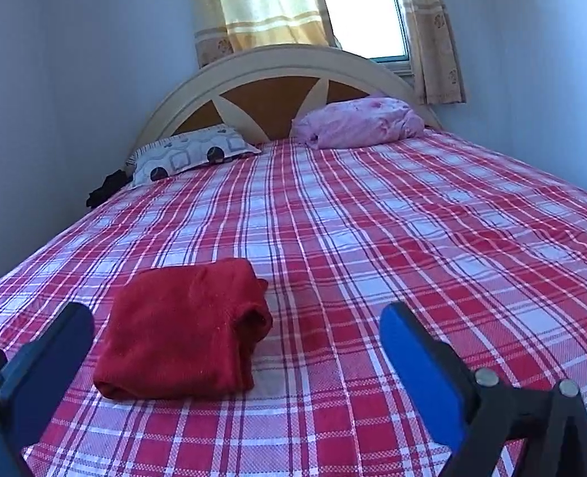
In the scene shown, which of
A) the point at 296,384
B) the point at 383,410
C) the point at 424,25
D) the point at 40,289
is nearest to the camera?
the point at 383,410

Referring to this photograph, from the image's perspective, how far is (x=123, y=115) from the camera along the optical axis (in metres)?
1.76

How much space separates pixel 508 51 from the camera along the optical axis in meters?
1.59

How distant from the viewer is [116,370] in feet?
1.05

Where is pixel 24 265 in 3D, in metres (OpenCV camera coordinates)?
(-0.665, 0.085, 0.665)

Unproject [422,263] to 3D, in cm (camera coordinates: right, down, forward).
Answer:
(19.8, 4.1, 49.9)

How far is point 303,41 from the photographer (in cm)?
166.5

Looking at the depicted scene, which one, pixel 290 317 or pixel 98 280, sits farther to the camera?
pixel 98 280

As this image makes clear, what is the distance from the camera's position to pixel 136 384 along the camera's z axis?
313 millimetres

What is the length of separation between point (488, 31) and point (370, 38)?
0.79 metres

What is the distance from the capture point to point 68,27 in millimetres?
1498

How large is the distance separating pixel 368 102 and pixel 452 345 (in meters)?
1.41

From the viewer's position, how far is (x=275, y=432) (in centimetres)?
26.8

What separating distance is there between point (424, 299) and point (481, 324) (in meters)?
0.09

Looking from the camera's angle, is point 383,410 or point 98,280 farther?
point 98,280

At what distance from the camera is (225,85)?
1701mm

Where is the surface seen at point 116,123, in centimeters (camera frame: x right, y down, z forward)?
(-104.8, -68.7, 177.8)

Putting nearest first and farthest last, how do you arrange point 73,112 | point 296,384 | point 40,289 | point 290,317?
point 296,384
point 290,317
point 40,289
point 73,112

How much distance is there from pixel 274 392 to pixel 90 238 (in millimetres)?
723

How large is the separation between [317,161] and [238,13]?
106.7cm

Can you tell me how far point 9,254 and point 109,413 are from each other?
5.053ft

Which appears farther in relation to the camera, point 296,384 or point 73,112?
point 73,112

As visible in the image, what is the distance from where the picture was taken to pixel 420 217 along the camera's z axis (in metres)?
0.66
